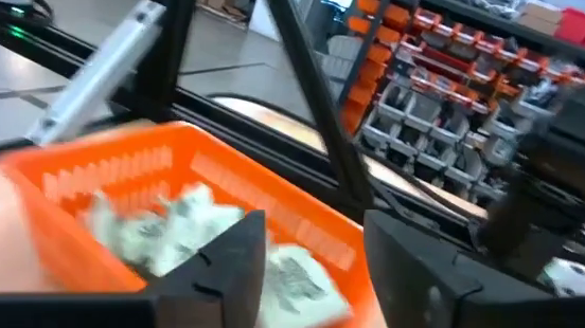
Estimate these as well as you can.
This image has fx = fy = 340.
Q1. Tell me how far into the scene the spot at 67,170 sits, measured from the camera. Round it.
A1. 6 inches

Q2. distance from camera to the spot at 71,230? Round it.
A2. 5 inches

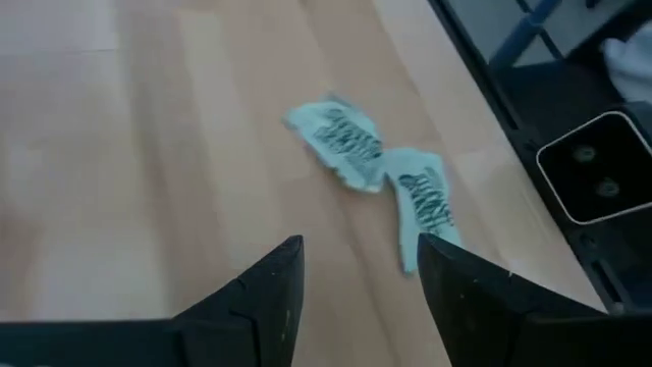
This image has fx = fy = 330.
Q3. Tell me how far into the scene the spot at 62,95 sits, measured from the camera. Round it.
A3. 5 inches

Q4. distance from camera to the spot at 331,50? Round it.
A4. 7 inches

